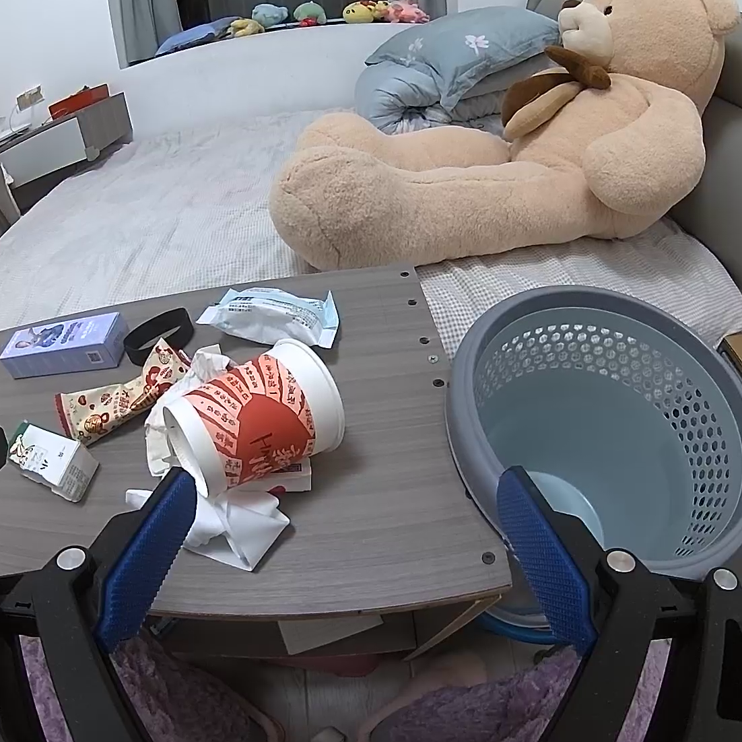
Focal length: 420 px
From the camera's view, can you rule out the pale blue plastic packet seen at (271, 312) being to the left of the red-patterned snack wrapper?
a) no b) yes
b

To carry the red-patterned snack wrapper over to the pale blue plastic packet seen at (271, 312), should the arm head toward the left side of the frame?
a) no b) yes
a

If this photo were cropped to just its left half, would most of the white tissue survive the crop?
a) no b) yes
b

